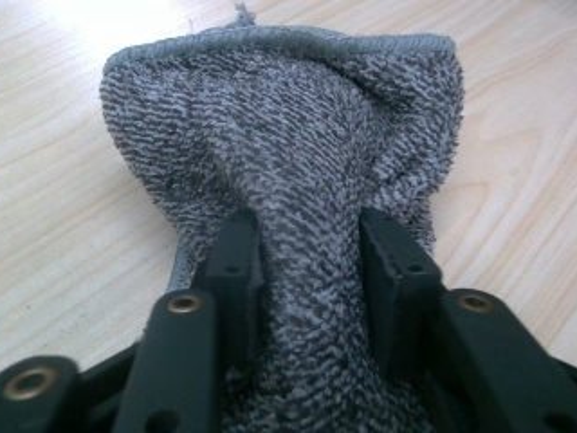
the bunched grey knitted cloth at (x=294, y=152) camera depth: 93 millimetres
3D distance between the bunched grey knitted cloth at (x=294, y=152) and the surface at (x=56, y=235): 93 millimetres
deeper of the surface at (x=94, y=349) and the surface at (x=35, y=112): the surface at (x=35, y=112)
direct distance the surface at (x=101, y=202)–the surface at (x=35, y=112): 55 millimetres
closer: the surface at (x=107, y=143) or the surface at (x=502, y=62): the surface at (x=107, y=143)
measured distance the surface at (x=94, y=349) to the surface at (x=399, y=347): 91 millimetres
